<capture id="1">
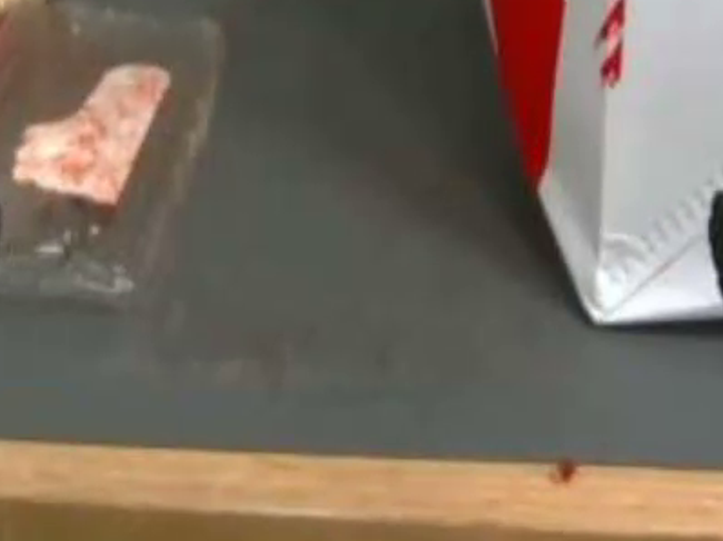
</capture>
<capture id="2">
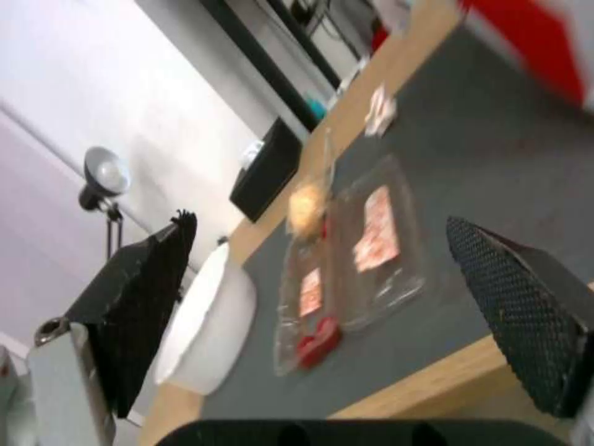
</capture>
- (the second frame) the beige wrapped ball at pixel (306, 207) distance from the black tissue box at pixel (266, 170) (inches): 13.9
